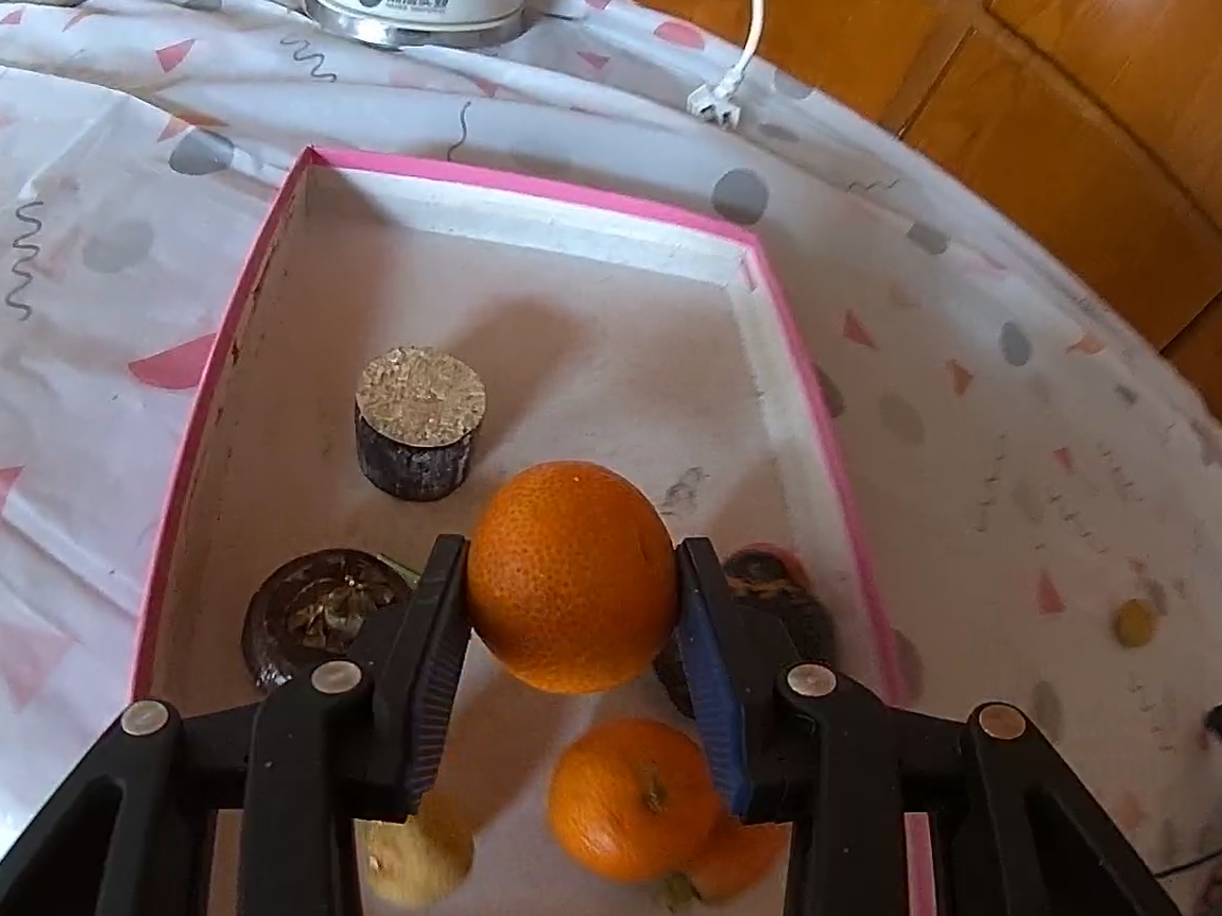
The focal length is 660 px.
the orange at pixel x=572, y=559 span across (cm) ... 3.4
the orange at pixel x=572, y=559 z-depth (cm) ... 9.7
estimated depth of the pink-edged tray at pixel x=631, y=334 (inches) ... 9.4
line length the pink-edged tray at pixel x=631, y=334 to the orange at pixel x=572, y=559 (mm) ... 151
